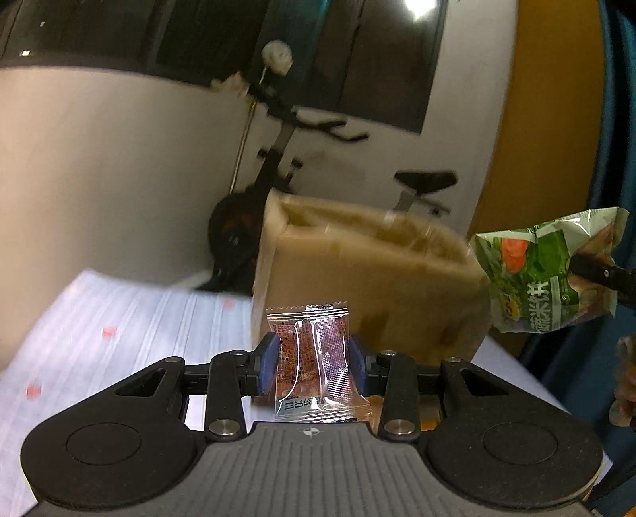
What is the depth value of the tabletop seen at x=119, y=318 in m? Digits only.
0.394
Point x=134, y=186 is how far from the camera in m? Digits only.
0.993
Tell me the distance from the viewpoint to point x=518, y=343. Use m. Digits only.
0.709
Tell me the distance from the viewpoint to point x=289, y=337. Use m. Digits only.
0.139
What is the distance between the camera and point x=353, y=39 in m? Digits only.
1.249
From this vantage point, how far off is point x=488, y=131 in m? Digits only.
1.021
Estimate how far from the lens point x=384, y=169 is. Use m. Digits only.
1.275
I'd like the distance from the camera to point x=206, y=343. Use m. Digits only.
0.414
